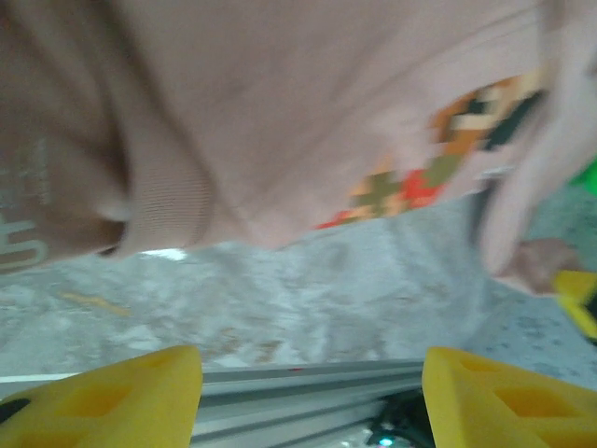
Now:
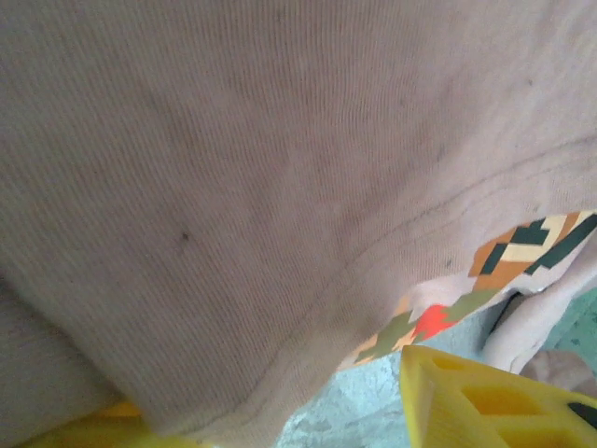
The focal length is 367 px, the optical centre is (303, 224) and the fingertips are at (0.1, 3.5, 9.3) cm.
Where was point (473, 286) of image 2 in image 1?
[442, 151]
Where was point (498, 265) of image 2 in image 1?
[459, 133]
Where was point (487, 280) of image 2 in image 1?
[453, 146]
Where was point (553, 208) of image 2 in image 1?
[494, 71]
